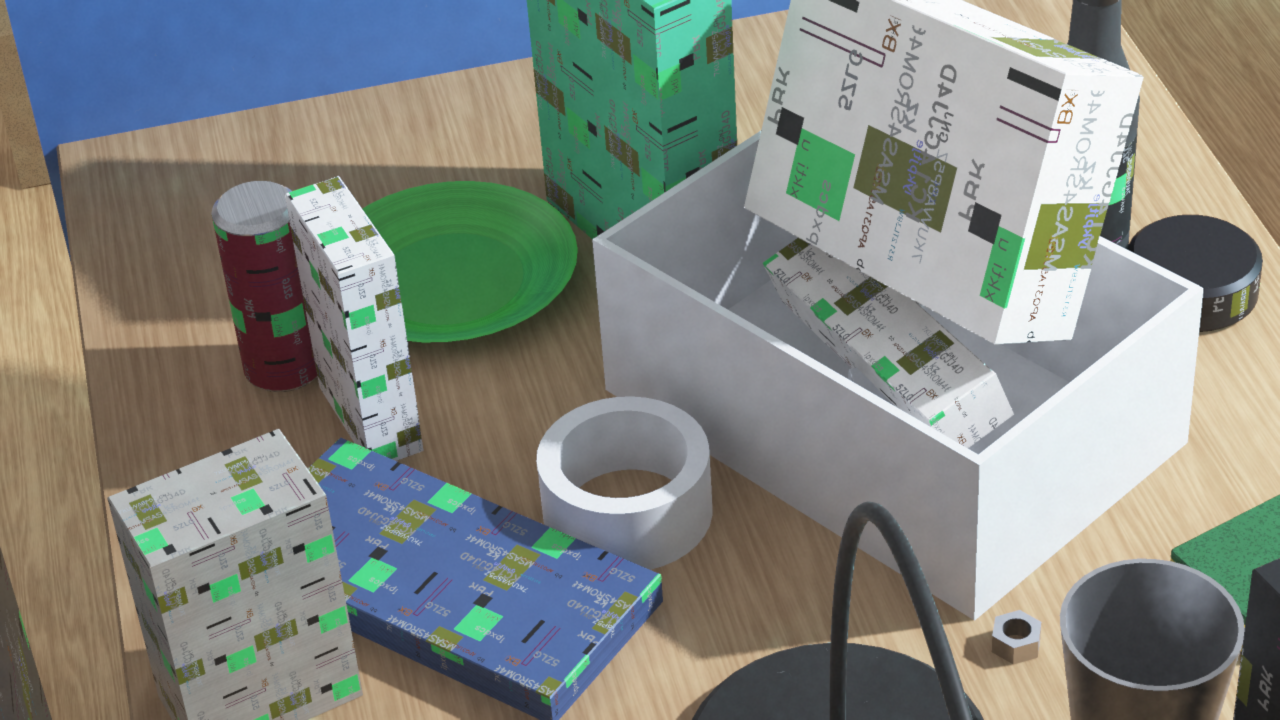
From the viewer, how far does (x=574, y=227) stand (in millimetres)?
1801

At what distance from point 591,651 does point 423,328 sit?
0.33 m

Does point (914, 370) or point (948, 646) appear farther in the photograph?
point (914, 370)

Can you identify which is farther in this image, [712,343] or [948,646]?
[712,343]

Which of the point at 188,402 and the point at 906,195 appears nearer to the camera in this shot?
the point at 906,195

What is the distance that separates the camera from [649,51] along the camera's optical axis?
5.266 ft

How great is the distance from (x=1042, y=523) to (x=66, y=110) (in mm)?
794

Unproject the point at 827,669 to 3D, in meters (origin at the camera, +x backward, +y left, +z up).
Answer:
(-1.455, -0.103, -0.170)

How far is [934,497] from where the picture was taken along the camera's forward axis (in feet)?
4.82

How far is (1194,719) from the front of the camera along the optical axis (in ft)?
4.36

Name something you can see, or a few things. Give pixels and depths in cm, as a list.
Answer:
- can (1206, 263): 167.7 cm

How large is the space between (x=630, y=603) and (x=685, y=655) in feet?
0.14

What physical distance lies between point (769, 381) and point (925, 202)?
0.447ft

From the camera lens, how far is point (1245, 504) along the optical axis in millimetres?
1560

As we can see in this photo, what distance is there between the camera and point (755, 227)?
1701 millimetres

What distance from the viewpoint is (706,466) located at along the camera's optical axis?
154.1 cm

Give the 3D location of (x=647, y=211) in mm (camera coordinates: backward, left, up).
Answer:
(-1611, -5, 90)

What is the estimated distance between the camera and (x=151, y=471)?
1.64m
